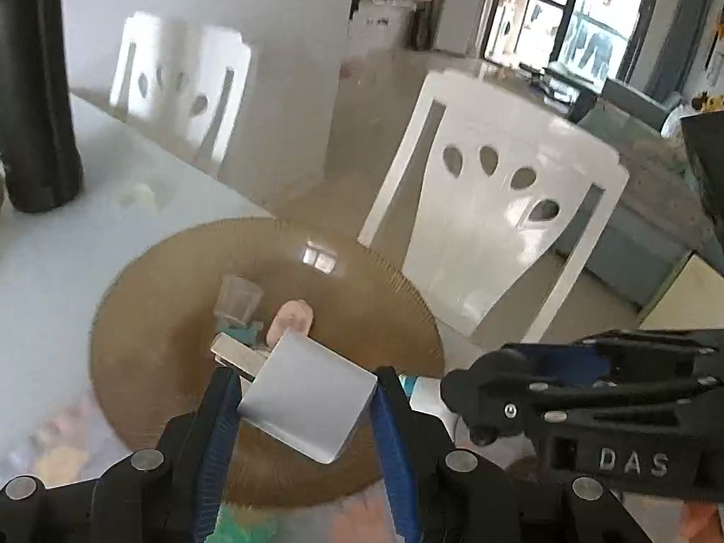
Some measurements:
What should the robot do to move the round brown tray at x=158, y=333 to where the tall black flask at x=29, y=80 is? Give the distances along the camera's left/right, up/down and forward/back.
Left by 16.9 cm, then up by 25.5 cm, then forward by 1.2 cm
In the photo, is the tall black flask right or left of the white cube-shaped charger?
Left
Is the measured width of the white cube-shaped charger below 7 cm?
Yes
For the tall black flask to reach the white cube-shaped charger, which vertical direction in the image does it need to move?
Down
